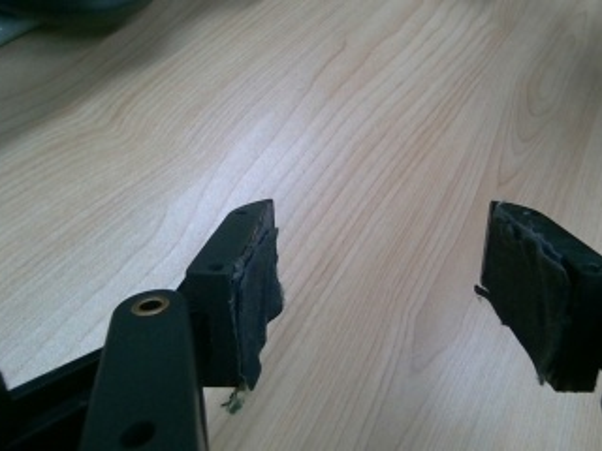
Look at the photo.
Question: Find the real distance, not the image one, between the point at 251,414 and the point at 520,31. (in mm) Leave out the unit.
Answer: 336

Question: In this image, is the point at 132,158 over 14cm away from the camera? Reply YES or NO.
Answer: YES

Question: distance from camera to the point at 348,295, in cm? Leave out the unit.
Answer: 18.6

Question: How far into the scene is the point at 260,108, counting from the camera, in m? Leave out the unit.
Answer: 0.217

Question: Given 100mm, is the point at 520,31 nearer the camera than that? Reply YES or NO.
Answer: NO

